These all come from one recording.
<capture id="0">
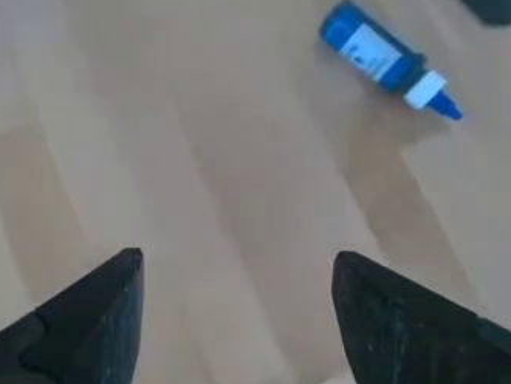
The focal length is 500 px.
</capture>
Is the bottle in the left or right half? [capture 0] right
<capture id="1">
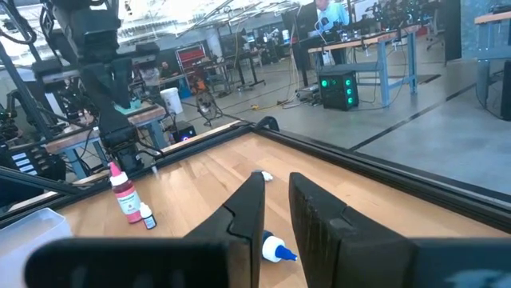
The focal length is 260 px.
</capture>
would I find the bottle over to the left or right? left
